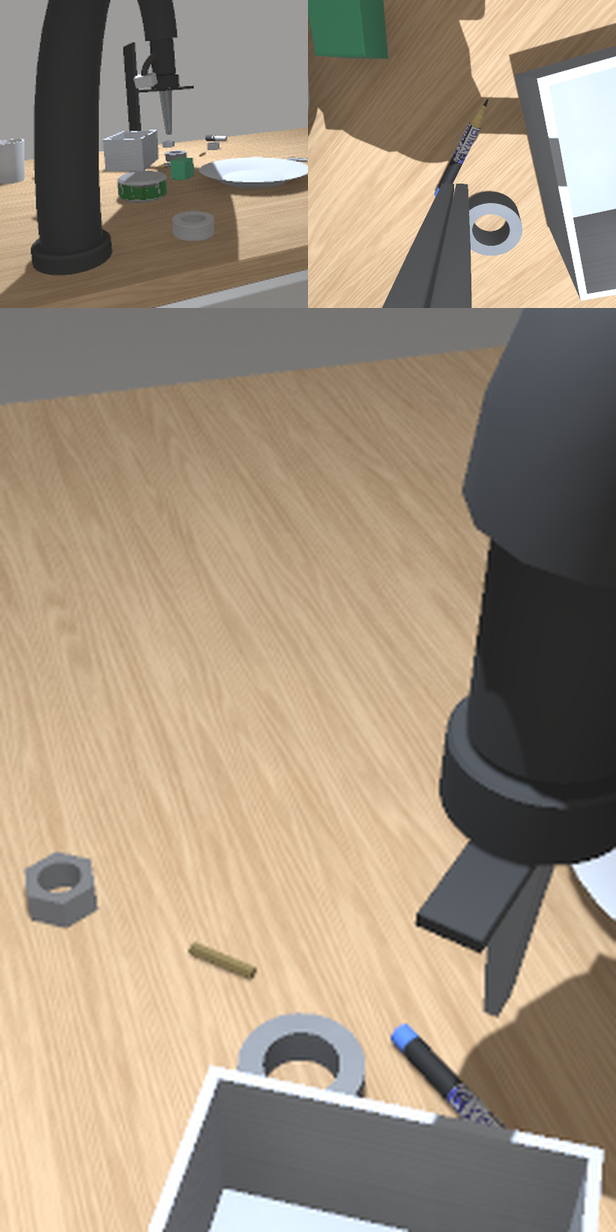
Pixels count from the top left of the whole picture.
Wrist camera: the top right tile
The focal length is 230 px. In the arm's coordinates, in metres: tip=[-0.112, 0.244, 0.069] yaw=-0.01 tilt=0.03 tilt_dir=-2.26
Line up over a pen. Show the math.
Pen: at (463, 148)
Spot straight below the gripper: (463, 147)
Error right in the image ~ 0.000 m
Error up in the image ~ 0.000 m
Image right, in the arm's axes = (cos(yaw), sin(yaw)) = (cos(-0.01), sin(-0.01)) = (1.000, -0.010)
Image up, in the arm's axes = (-sin(yaw), cos(yaw)) = (0.010, 1.000)
Move = error right * image right + error up * image up = 0.000 * (1.000, -0.010) + 0.000 * (0.010, 1.000) = (0.000, 0.000) m
New position = tip + move = (-0.112, 0.244) + (0.000, 0.000) = (-0.112, 0.244) m
Distance to move = sqrt(0.000**2 + 0.000**2) = 0.000 m
Already lined up (within 0.02 m)? 0.000 < 0.02, so yes
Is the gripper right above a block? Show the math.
Block: at (345, 20)
Spot straight below the gripper: (463, 147)
Error right in the image ~ -0.067 m
Error up in the image ~ 0.086 m
Image right, in the arm's axes = (cos(yaw), sin(yaw)) = (cos(-0.01), sin(-0.01)) = (1.000, -0.010)
Image up, in the arm's axes = (-sin(yaw), cos(yaw)) = (0.010, 1.000)
Move = error right * image right + error up * image up = -0.067 * (1.000, -0.010) + 0.086 * (0.010, 1.000) = (-0.066, 0.087) m
New position = tip + move = (-0.112, 0.244) + (-0.066, 0.087) = (-0.178, 0.331) m
Distance to move = sqrt((-0.066)**2 + 0.087**2) = 0.109 m
Lined up (within 0.02 m)? 0.109 >= 0.02, so no
